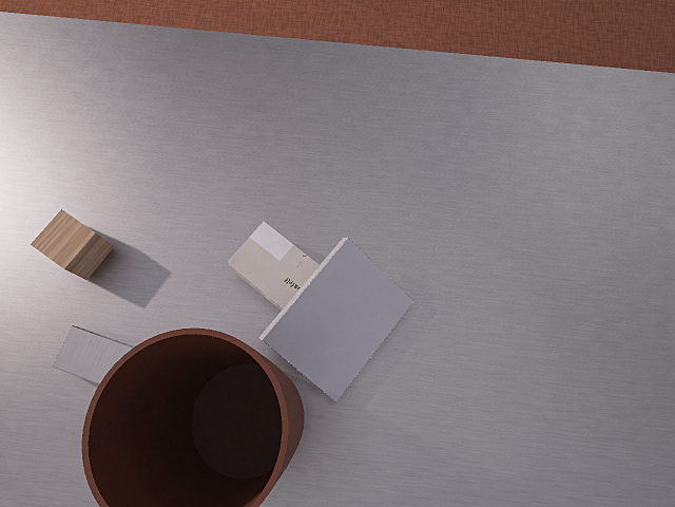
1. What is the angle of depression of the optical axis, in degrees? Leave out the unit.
73
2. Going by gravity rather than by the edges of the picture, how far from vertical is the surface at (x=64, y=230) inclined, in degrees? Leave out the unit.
90
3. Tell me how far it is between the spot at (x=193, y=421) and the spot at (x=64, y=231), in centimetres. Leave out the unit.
18.8
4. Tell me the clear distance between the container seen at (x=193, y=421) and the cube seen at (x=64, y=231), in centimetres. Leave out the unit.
14.0
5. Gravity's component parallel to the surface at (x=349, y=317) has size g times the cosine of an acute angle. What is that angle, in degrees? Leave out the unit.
65
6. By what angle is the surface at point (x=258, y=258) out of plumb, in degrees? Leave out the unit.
90
